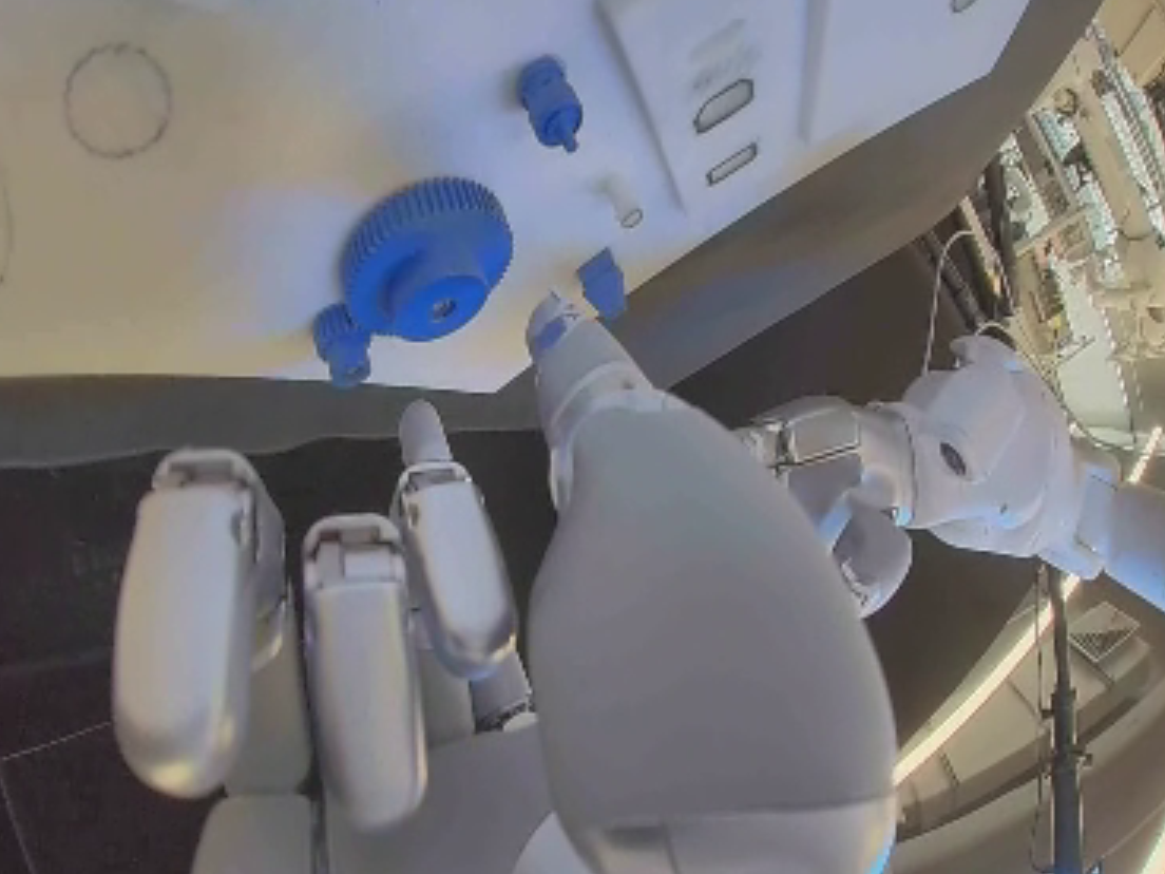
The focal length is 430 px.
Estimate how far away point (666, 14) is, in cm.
8.3
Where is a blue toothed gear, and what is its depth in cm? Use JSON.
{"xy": [432, 254], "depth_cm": 12.2}
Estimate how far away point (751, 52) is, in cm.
10.1
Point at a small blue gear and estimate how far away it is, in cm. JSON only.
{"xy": [340, 340], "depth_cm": 14.1}
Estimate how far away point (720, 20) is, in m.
0.088
